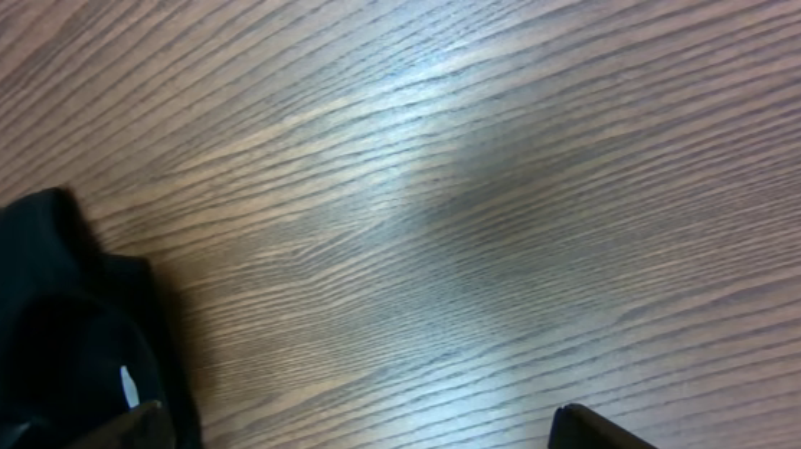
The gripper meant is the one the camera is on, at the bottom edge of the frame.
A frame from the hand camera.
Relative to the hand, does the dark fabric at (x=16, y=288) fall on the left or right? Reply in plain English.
The dark fabric lies to the gripper's left.

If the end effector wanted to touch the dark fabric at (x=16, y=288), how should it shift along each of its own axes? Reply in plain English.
You'd move 9.3 inches to the left, 3.1 inches down and 8.0 inches forward.

